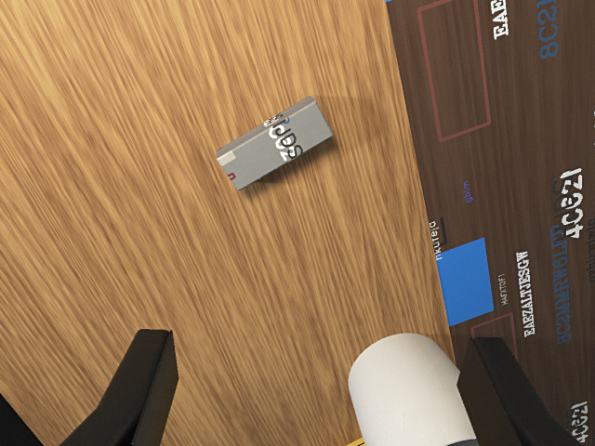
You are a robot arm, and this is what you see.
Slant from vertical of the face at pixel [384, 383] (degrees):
3
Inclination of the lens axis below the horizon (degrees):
64
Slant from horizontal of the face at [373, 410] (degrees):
88
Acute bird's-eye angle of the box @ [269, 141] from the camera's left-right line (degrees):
28
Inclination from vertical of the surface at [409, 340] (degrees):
5
